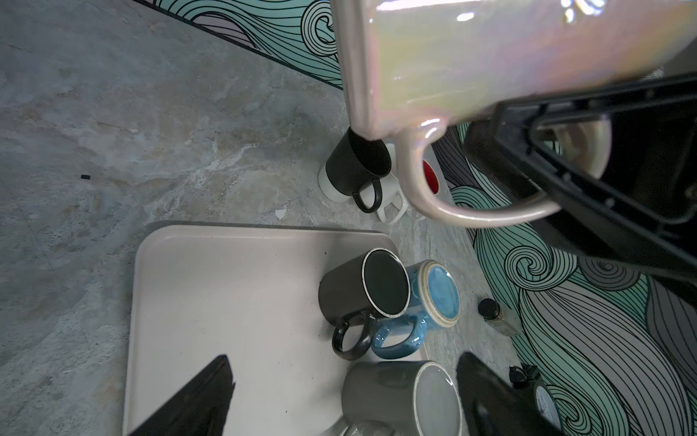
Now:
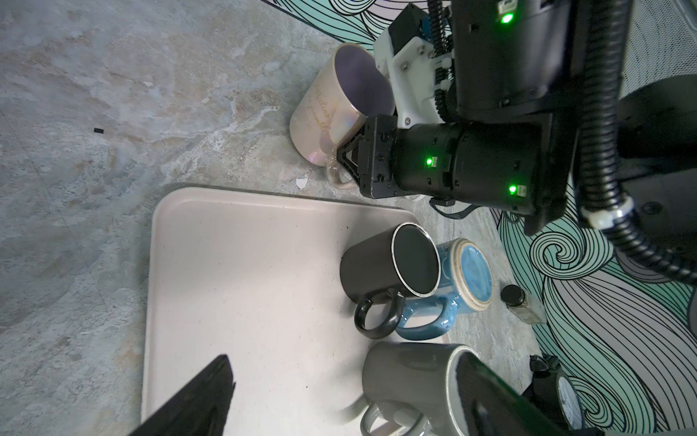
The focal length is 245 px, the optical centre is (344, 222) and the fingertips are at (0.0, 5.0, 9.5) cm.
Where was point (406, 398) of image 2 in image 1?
[382, 417]
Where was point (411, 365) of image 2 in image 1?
[386, 383]
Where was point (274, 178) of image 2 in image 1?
[254, 211]
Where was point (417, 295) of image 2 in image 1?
[387, 316]
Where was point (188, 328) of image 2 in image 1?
[169, 360]
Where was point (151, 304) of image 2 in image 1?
[133, 339]
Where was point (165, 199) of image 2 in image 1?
[148, 237]
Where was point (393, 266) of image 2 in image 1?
[364, 290]
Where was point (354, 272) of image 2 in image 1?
[331, 296]
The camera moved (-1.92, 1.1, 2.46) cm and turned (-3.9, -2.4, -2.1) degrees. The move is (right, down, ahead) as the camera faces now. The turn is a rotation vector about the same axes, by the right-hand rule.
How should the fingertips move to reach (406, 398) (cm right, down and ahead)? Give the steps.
In image 1: (382, 417)
Lens distortion: small
Without the rotation = (382, 417) rotated by (3.9, 2.4, 2.1) degrees = (384, 394)
Disparity in x = 384 - 406 = -22 px
Pixels from centre = 384 - 344 = 40 px
Depth = (focal length * move right - pixels from centre * move ahead) / disparity = (245 * (-1.92) - 40 * 2.46) / (-22) = (-470.4 - 98.4) / (-22) = -568.8 / (-22) = 25.9 cm
Right of the camera ~ 6.6 cm
Down from the camera ~ 17.4 cm
From the fingertips = (right, down, depth) - fingertips = (6.6, 17.4, 25.9) - (0.0, 5.0, 9.5) = (6.6, 12.4, 16.4) cm
Between the fingers? no
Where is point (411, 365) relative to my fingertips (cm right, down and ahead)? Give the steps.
In image 1: (386, 383)
Lens distortion: small
Without the rotation = (386, 383) rotated by (3.9, 2.4, 2.1) degrees = (389, 363)
Disparity in x = 389 - 411 = -22 px
Pixels from centre = 389 - 344 = 45 px
Depth = (focal length * move right - pixels from centre * move ahead) / disparity = (245 * (-1.92) - 45 * 2.46) / (-22) = (-470.4 - 110.7) / (-22) = -581.1 / (-22) = 26.4 cm
Right of the camera ~ 7.3 cm
Down from the camera ~ 14.4 cm
From the fingertips = (right, down, depth) - fingertips = (7.3, 14.4, 26.4) - (0.0, 5.0, 9.5) = (7.3, 9.4, 16.9) cm
Between the fingers? no
